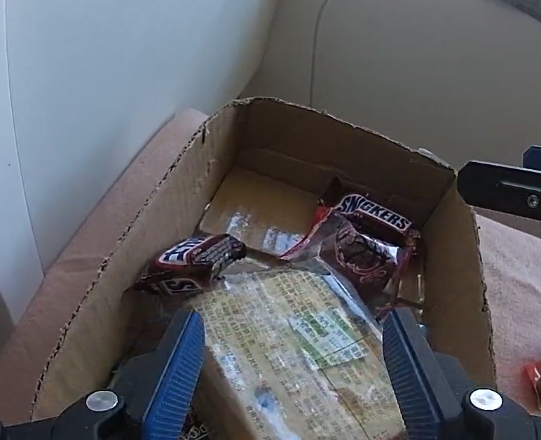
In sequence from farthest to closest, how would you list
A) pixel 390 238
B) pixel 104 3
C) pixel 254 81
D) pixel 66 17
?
pixel 254 81
pixel 390 238
pixel 104 3
pixel 66 17

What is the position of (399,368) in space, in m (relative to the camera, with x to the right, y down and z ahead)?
(0.029, 0.034, 0.091)

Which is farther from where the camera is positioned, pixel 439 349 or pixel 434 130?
pixel 434 130

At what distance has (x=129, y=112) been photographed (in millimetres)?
279

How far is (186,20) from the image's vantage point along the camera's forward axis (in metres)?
0.31

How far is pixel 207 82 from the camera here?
1.471 feet

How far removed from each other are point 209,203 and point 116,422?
0.22m

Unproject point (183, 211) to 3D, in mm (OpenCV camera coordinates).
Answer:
(-48, -5, 237)

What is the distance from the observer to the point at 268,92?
0.76 metres

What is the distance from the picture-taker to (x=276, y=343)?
7.26 inches

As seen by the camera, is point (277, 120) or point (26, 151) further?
point (277, 120)

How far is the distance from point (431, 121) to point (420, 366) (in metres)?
0.71

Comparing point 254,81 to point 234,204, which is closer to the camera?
point 234,204

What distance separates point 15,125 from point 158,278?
0.09 meters

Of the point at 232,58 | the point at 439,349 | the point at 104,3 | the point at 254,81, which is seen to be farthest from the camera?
the point at 254,81

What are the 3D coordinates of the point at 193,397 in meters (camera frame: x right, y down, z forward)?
(-0.034, 0.078, 0.176)

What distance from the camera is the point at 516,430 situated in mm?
60

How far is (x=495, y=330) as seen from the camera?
0.873ft

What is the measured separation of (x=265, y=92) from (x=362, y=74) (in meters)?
0.18

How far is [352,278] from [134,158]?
0.617 ft

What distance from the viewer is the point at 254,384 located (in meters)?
0.17

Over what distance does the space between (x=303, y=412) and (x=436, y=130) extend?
0.68 metres

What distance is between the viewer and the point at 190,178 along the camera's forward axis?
9.43 inches
